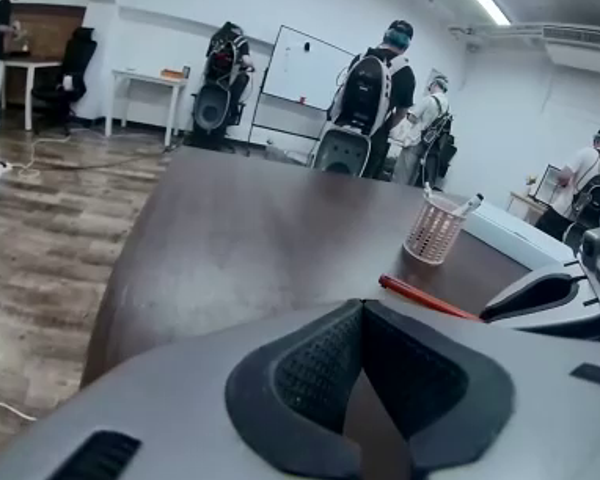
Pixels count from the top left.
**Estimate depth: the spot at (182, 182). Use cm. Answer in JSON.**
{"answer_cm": 40.5}

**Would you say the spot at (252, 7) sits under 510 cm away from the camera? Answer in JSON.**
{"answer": true}

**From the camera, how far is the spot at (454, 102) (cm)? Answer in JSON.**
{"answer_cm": 342.1}

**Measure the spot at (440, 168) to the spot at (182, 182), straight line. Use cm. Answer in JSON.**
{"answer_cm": 450.4}

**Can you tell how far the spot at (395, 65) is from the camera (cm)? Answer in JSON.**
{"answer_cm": 105.4}

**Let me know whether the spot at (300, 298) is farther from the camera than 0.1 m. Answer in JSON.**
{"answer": true}

